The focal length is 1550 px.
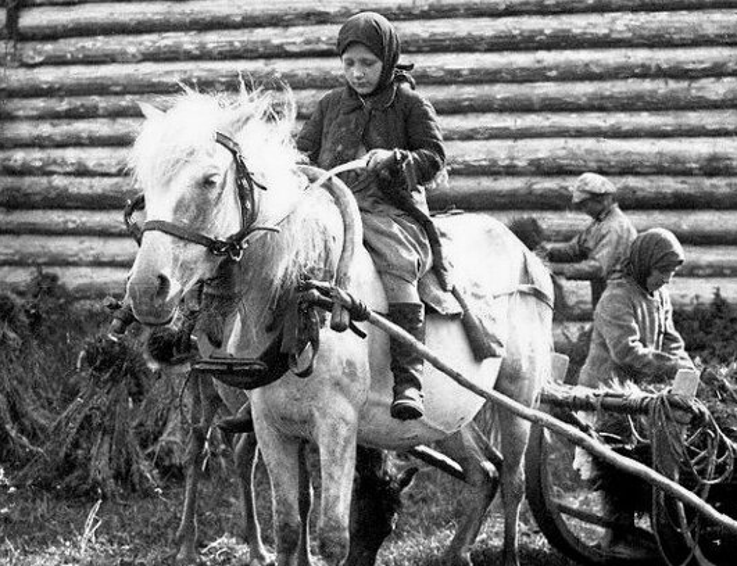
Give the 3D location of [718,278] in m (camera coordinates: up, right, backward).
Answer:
(0.04, 2.81, -12.46)

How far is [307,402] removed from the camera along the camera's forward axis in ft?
23.2

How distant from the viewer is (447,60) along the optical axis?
526 inches

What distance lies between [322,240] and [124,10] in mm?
8532

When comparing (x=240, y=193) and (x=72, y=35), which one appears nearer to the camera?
(x=240, y=193)

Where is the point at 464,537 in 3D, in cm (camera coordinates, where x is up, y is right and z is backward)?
(-143, 54, -869)

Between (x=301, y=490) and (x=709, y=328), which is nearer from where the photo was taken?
(x=301, y=490)

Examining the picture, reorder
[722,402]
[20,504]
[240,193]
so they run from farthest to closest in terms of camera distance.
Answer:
1. [20,504]
2. [722,402]
3. [240,193]

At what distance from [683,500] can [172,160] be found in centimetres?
346

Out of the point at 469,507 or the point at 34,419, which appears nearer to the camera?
the point at 469,507

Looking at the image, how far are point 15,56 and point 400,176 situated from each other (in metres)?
8.84

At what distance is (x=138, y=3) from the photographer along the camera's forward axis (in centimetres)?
1478

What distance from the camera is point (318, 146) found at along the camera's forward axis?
798 centimetres

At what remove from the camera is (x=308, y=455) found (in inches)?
315

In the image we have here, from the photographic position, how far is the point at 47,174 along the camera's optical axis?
1502 cm

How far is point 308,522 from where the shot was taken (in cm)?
808

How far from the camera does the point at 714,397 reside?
8.66m

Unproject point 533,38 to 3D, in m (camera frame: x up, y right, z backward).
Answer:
(2.07, 1.40, -13.15)

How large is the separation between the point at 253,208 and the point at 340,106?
1.49 metres

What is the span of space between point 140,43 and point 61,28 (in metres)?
0.95

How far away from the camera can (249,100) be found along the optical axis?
6.95m

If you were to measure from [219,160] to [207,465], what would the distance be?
4.71m

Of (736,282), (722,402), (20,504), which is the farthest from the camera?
(736,282)
